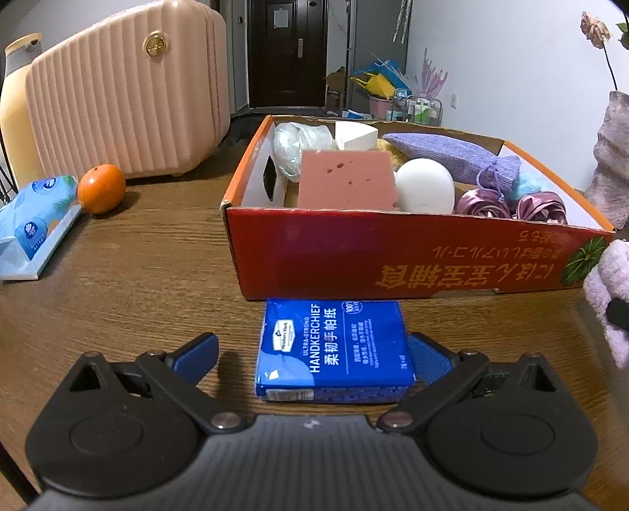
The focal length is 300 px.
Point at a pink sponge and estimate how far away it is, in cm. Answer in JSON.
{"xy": [337, 180], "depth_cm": 20.2}
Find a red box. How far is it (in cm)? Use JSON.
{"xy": [287, 252], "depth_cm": 16.2}
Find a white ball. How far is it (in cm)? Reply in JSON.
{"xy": [424, 183], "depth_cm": 23.0}
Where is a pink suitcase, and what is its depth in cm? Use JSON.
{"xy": [132, 92], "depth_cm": 25.0}
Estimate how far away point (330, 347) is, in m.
0.135
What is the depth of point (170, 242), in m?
0.239
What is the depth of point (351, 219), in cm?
14.7
